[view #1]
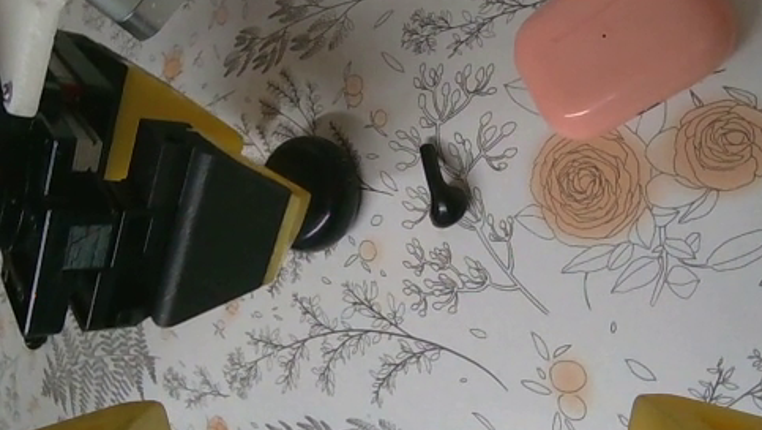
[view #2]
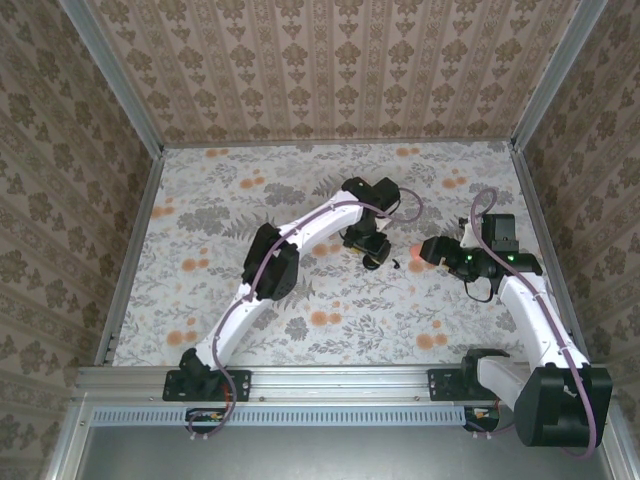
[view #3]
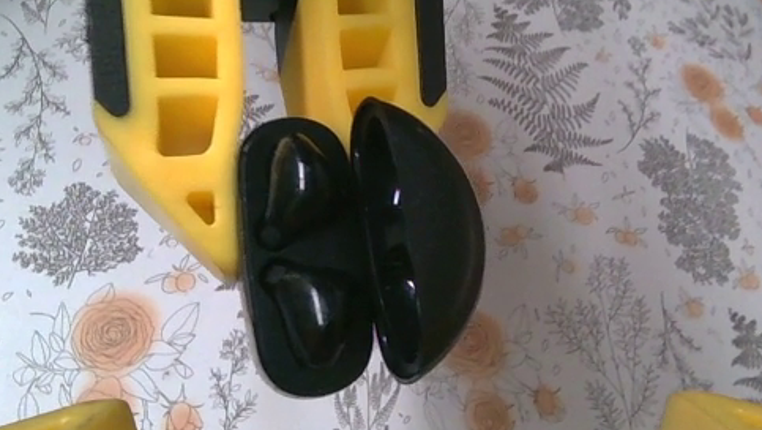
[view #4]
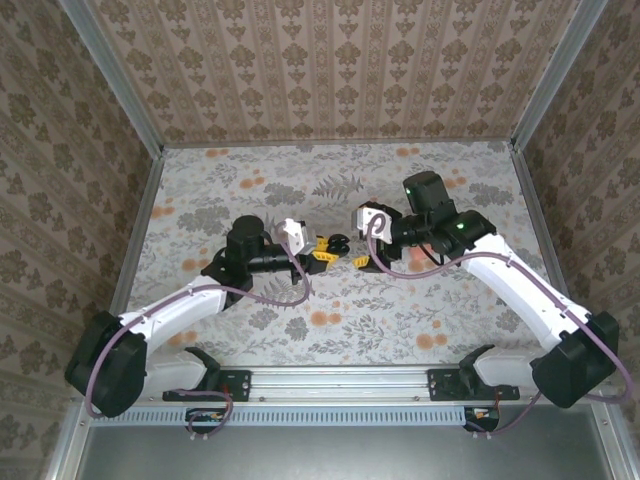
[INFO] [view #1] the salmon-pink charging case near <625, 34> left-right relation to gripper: Right
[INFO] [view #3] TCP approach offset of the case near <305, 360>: 0.008 m
